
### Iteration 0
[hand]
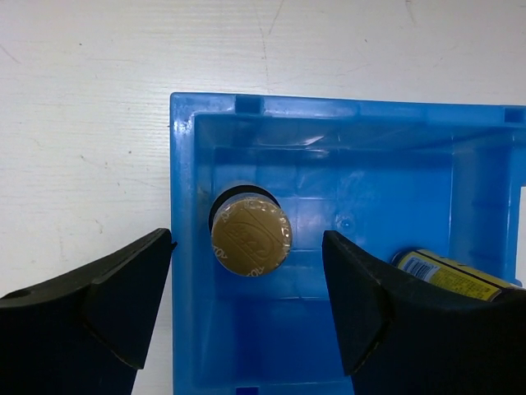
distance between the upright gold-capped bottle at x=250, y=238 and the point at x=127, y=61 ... 20.2cm
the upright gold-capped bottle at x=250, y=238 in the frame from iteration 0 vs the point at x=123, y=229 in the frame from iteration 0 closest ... the upright gold-capped bottle at x=250, y=238 in the frame from iteration 0
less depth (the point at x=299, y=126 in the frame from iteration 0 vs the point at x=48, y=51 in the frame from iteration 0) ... the point at x=299, y=126 in the frame from iteration 0

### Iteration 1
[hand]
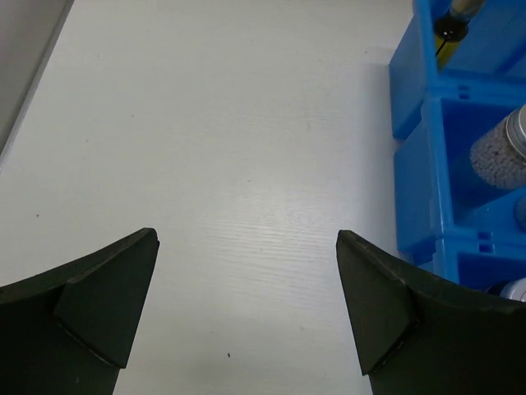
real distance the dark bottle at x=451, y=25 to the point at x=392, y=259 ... 35.2cm
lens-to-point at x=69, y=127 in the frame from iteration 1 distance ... 41.3cm
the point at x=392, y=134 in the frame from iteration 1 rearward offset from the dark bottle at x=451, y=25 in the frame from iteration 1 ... 8.3cm
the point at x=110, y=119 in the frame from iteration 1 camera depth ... 42.0cm
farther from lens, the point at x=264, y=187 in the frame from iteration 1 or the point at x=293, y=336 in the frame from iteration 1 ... the point at x=264, y=187 in the frame from iteration 1
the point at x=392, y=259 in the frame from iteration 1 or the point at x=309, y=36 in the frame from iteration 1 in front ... the point at x=392, y=259 in the frame from iteration 1
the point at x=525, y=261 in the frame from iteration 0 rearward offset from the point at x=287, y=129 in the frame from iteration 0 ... 10.0cm
